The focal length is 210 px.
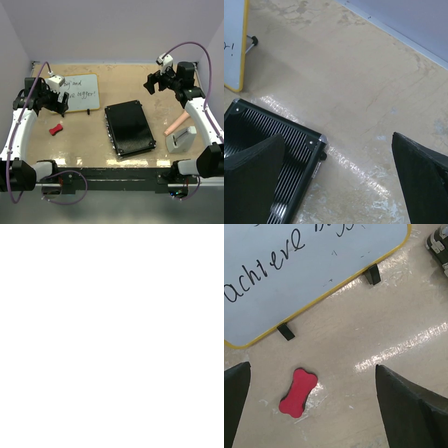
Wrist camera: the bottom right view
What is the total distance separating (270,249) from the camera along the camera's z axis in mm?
220

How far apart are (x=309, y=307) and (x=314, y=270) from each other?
0.235 ft

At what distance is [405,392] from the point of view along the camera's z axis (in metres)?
0.10

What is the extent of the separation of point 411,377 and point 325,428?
159mm

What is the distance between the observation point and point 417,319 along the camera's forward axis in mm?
338

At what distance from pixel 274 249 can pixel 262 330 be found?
11.7 centimetres

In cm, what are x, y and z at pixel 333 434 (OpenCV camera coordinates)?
(-0.4, 15.8, 34.3)

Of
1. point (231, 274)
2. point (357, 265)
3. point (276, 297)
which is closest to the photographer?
point (231, 274)

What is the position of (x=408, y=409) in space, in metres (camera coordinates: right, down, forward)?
(0.031, 0.032, 0.094)

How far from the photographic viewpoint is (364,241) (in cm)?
27.2

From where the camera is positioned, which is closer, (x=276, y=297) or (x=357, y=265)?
(x=276, y=297)

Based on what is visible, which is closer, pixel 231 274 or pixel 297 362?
pixel 231 274

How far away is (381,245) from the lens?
0.948 ft

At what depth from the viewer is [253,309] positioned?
26.3cm

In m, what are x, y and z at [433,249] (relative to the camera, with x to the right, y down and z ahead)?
(0.142, -0.126, 0.315)

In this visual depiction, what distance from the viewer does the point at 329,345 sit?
331mm

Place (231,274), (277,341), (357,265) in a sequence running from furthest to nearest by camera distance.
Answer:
(277,341) → (357,265) → (231,274)

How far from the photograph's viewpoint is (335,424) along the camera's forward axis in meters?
0.34

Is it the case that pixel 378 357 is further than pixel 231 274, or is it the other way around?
pixel 378 357

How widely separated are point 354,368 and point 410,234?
22.3 centimetres

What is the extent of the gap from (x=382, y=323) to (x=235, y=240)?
0.754ft

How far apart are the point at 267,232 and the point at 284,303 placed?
0.09 meters

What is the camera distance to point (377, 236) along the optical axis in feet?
0.90
